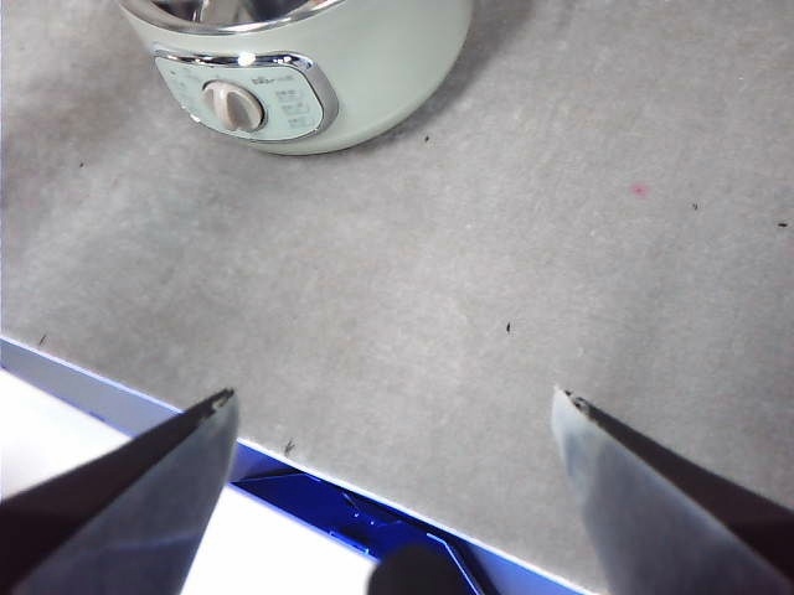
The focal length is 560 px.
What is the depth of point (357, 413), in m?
0.360
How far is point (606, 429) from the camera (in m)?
0.110
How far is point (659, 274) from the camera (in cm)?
35.8
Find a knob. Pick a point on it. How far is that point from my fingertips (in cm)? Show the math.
Where the fingertips would meet: at (406, 403), depth ~ 13.4 cm
Knob: at (236, 105), depth ~ 35.6 cm
Ahead = object depth - fingertip depth = 35.6 - 13.4 = 22.2 cm
Right of the fingertips ~ -10.8 cm
Down from the fingertips ~ -14.6 cm
Total distance = sqrt(ahead**2 + right**2 + down**2) = sqrt(22.2**2 + (-10.8)**2 + (-14.6)**2) = 28.7 cm
